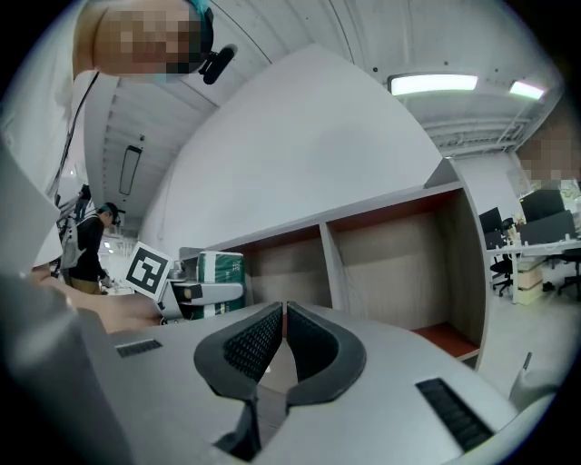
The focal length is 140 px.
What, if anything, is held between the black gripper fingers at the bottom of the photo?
The gripper doesn't appear to be holding anything.

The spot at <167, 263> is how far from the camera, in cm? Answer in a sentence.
From the lens, the spot at <167, 263> is about 15.0 cm away.

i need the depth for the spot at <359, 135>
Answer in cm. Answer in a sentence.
The camera is separated from the spot at <359, 135> by 34.5 cm.

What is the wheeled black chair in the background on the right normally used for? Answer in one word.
Sitting

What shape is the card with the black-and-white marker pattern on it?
Roughly square

